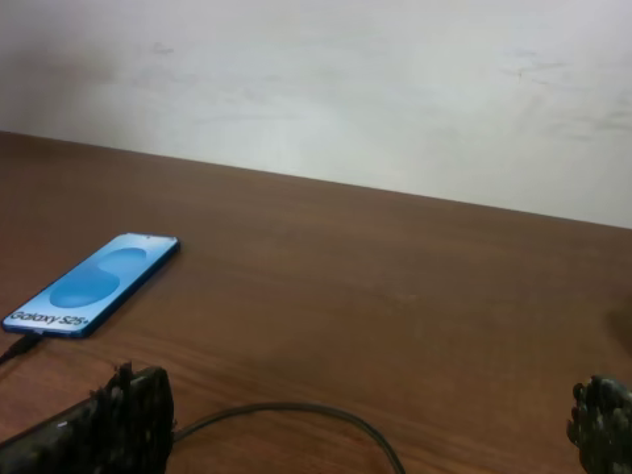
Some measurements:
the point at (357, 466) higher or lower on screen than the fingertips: lower
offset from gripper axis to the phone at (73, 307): 26.8 centimeters left / 13.8 centimeters down
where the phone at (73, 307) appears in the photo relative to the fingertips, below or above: above
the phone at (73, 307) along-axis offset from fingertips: 23.4 centimeters
